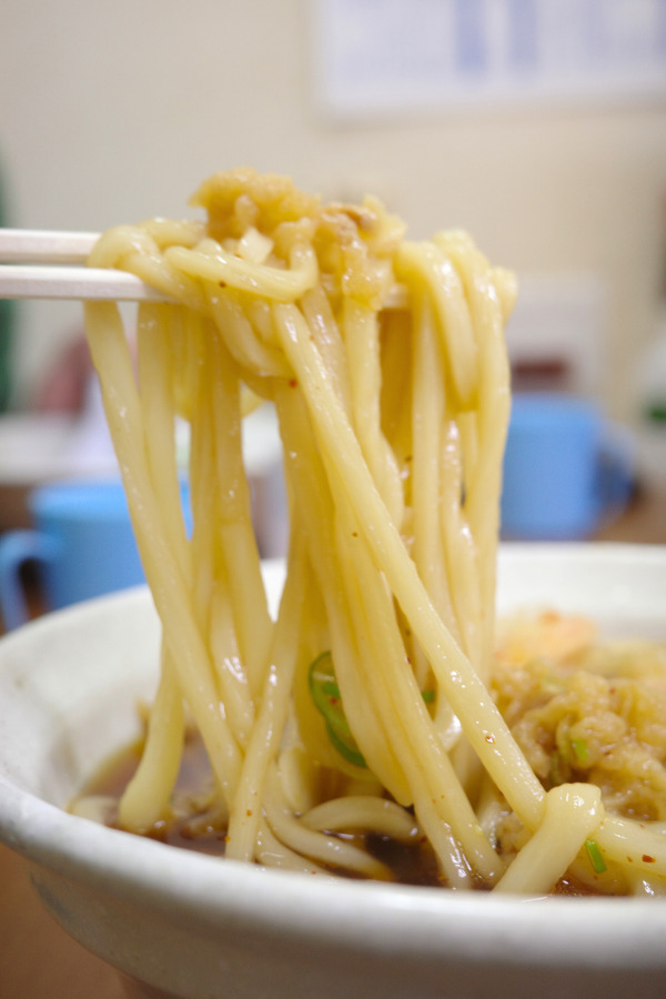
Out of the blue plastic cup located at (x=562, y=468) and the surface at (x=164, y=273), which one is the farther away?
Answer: blue plastic cup located at (x=562, y=468)
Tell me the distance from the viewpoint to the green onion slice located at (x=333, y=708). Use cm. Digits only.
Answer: 28.0
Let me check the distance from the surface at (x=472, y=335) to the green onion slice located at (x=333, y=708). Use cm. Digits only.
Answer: 9.3
